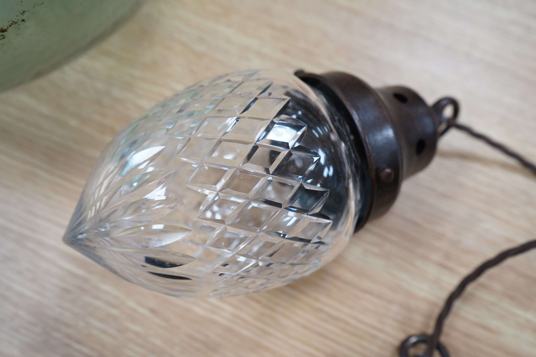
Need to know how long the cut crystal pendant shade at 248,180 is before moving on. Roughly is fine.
Best guess, 18cm.

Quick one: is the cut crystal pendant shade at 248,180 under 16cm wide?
yes

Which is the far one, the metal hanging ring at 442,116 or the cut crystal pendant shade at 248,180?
That's the metal hanging ring.

